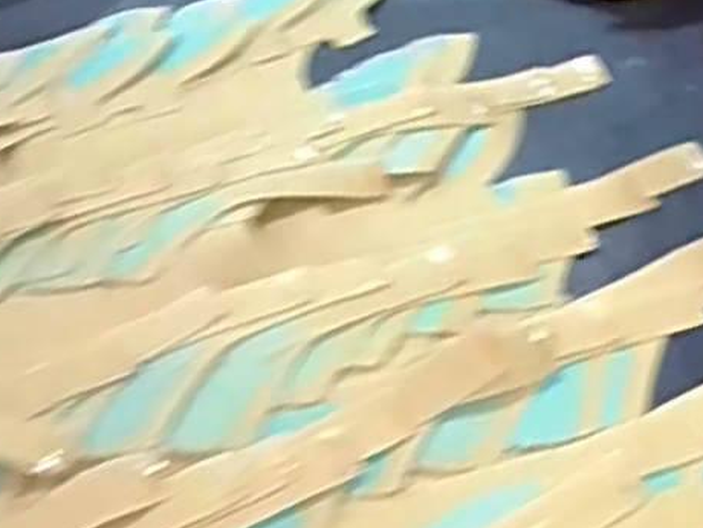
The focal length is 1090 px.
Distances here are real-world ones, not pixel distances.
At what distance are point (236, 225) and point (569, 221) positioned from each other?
13.0 centimetres

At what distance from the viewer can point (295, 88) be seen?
0.489 meters

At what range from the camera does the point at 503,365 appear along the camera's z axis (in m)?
0.374

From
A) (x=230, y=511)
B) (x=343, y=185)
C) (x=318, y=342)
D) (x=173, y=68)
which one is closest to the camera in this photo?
(x=230, y=511)

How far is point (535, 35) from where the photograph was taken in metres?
0.506

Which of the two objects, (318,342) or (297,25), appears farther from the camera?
(297,25)

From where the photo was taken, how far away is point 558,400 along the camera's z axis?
37.0 centimetres

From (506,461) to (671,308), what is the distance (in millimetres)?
87

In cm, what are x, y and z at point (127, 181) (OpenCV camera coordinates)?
(-9.2, -3.4, 45.0)

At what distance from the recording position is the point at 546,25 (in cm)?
51.4

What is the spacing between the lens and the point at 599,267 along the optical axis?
0.409 m

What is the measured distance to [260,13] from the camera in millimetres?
529

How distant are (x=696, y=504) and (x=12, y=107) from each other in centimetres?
33.5

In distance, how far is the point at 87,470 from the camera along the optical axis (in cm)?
36.1

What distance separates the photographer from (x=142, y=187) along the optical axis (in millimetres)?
447

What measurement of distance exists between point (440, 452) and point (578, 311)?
0.075m

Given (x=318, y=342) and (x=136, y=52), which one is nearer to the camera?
(x=318, y=342)

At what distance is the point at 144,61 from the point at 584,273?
0.764 feet

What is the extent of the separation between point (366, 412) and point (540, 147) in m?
0.148

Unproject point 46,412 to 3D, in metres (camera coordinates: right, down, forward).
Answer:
(-0.103, 0.049, 0.380)

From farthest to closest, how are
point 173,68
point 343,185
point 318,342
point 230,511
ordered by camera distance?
point 173,68, point 343,185, point 318,342, point 230,511

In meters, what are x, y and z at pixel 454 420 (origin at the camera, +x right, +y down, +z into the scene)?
(0.034, 0.051, 0.366)
